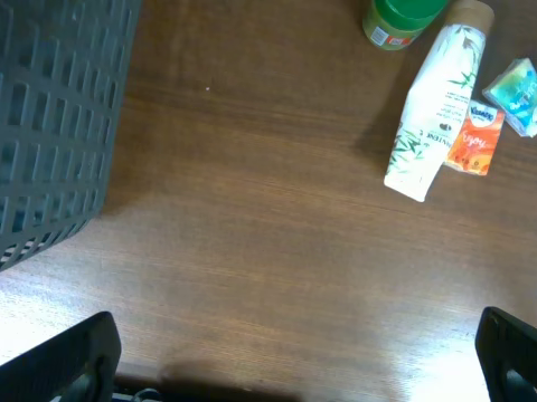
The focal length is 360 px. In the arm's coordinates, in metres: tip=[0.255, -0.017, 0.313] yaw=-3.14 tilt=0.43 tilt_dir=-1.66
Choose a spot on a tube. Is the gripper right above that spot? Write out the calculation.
Tube: at (442, 87)
Going straight down, the gripper lands at: (288, 224)
Error right in the image: about 0.161 m
Error up in the image: about 0.152 m
Image right, in the arm's axes = (cos(yaw), sin(yaw)) = (cos(-3.14), sin(-3.14)) = (-1.000, -0.002)
Image up, in the arm's axes = (-sin(yaw), cos(yaw)) = (0.002, -1.000)
Move = error right * image right + error up * image up = 0.161 * (-1.000, -0.002) + 0.152 * (0.002, -1.000) = (-0.161, -0.152) m
Goal = tip + move = (0.255, -0.017) + (-0.161, -0.152) = (0.094, -0.169) m
Length of the move = sqrt((-0.161)^2 + (-0.152)^2) = 0.221 m
Lined up (within 0.02 m)? 0.221 >= 0.02, so no
